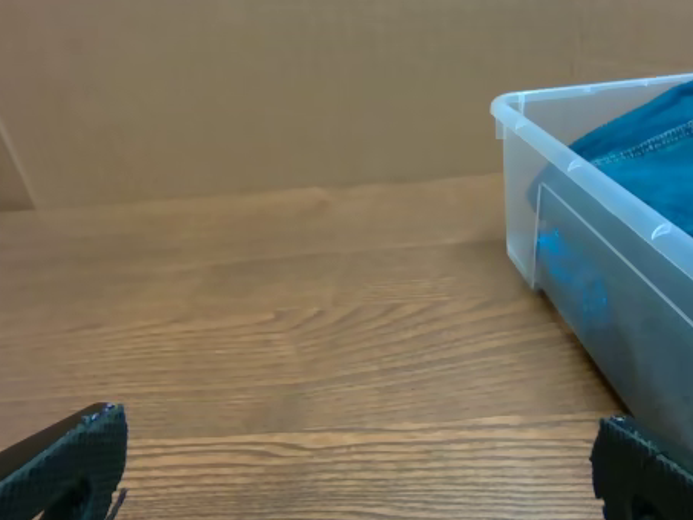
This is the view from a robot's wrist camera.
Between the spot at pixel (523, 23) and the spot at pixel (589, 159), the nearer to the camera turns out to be the spot at pixel (589, 159).
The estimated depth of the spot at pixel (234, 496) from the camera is 27.3 cm.
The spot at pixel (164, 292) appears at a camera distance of 45.4 cm.
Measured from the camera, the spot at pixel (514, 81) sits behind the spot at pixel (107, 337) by 14.7 cm.
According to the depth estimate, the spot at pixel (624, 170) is 36.4 cm from the camera.
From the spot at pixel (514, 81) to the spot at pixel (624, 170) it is 23.4 cm.
